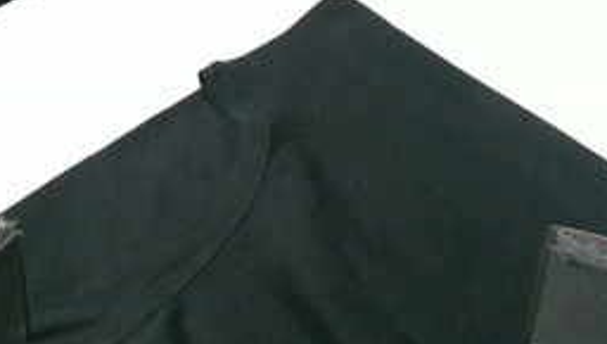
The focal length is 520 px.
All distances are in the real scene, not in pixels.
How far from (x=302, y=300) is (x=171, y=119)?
0.451 feet

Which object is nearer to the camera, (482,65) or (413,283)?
(413,283)

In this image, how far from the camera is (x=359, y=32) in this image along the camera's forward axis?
0.32 metres

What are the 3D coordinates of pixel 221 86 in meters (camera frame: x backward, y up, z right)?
(-0.307, 0.051, -0.049)

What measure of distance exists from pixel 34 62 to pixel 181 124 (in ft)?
0.46

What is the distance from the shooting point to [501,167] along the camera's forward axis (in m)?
0.26

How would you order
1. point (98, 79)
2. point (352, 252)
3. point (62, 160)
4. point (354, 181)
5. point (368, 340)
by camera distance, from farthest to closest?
1. point (98, 79)
2. point (62, 160)
3. point (354, 181)
4. point (352, 252)
5. point (368, 340)

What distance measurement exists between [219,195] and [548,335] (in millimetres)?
188

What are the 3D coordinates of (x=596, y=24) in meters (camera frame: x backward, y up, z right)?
(-0.314, 0.080, 0.158)

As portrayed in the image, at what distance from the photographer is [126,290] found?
22.6 centimetres

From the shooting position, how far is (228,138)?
0.923ft

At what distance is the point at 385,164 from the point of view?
0.26 m

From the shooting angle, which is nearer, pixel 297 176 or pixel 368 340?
pixel 368 340

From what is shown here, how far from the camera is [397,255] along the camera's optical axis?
0.759 ft

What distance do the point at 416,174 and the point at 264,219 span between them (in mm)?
75

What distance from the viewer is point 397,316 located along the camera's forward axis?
0.703ft

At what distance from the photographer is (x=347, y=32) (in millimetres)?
326

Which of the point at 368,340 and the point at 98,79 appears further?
the point at 98,79

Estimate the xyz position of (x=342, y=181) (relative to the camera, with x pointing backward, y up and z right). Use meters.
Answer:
(-0.257, -0.005, 0.018)

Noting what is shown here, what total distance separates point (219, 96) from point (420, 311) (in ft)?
0.54

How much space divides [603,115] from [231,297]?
20.0 cm

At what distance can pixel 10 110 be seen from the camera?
12.45 inches

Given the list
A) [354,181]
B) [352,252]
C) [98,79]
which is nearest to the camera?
[352,252]
